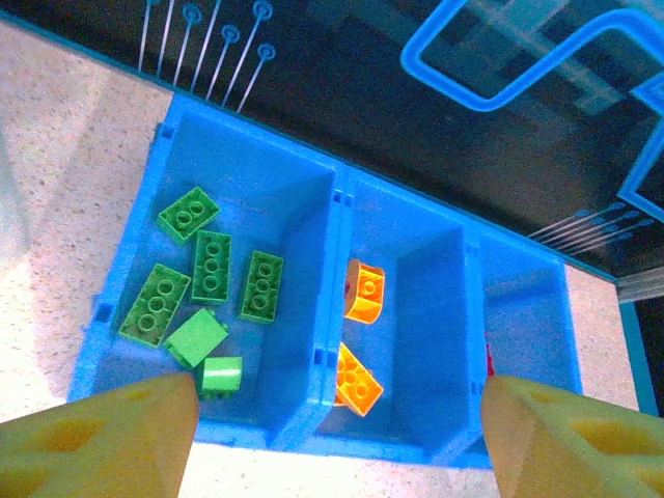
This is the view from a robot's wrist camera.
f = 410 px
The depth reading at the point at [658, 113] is 42 centimetres.
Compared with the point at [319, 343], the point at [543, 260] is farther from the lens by 17 centimetres.
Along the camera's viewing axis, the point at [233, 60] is 42 centimetres out.
